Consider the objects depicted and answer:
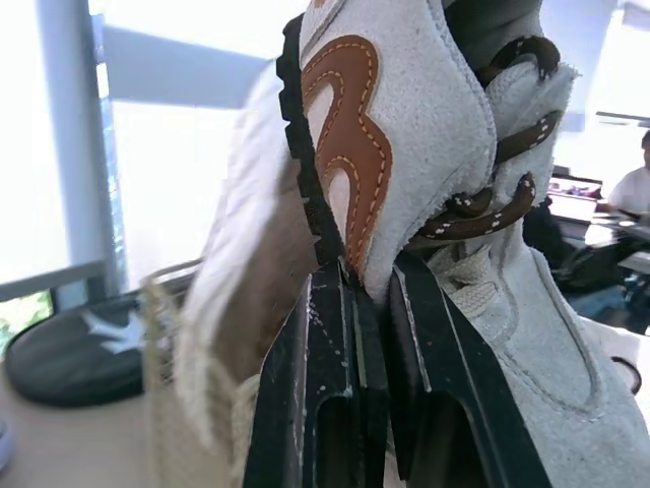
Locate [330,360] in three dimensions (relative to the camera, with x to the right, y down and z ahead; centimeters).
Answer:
(0.1, 1.8, 6.1)

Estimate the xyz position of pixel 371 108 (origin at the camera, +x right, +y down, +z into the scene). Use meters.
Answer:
(0.009, -0.027, 0.079)

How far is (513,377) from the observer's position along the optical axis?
3.61 inches

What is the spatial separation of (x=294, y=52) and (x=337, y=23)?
32mm

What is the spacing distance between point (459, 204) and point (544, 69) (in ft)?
0.116

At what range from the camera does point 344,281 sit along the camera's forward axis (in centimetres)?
7.6

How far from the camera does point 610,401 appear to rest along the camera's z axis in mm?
95

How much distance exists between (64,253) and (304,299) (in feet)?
2.432

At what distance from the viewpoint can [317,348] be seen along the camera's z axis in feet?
0.204

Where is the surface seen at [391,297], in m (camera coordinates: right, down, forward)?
(0.012, 0.010, 0.075)

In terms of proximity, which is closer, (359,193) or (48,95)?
(359,193)

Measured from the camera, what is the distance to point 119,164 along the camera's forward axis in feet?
2.157

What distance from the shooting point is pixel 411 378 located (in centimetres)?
6.2

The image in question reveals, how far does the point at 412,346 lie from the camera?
64 millimetres

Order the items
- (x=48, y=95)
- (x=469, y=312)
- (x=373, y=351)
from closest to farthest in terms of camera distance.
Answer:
1. (x=373, y=351)
2. (x=469, y=312)
3. (x=48, y=95)

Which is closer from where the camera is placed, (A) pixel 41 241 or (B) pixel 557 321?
(B) pixel 557 321

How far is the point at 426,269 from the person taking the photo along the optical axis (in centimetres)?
7.5

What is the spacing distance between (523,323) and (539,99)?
0.054 meters

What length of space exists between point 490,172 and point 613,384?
0.221 feet

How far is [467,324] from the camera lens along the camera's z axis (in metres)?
0.067

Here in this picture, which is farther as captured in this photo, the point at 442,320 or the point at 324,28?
the point at 324,28

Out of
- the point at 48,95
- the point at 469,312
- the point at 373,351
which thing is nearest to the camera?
the point at 373,351

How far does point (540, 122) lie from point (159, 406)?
0.950ft
